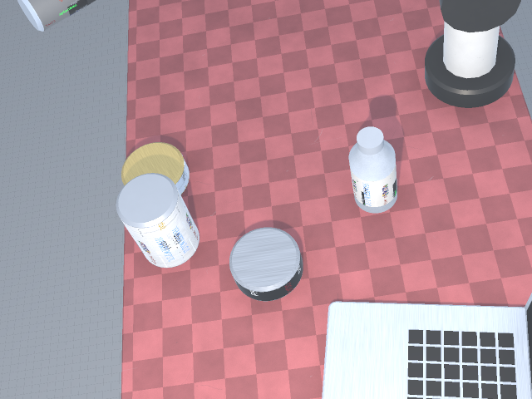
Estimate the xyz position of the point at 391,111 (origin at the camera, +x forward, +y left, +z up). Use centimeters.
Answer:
(103.5, -16.8, 11.7)

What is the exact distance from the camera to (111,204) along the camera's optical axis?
5.919ft

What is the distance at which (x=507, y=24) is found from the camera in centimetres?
188.0

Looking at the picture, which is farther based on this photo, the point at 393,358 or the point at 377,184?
the point at 377,184

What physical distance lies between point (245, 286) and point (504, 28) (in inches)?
49.30

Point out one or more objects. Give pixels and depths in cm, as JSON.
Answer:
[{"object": "bottle", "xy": [373, 171], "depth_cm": 88.5}]

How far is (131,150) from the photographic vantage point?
3.536 feet

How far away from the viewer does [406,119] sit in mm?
1025

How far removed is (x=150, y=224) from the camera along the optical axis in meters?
0.878

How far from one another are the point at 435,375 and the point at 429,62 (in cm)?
41.6

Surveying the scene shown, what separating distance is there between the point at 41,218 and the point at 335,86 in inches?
38.95

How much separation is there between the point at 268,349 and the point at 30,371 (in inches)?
35.33

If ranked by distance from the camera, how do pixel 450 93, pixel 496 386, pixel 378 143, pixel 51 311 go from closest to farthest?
pixel 496 386
pixel 378 143
pixel 450 93
pixel 51 311

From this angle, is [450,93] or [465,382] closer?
[465,382]

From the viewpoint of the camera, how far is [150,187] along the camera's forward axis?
902mm

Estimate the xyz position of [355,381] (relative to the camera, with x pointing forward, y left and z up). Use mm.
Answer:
(842, -97, -196)

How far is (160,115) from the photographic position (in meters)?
1.101

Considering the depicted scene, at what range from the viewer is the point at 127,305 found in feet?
3.122
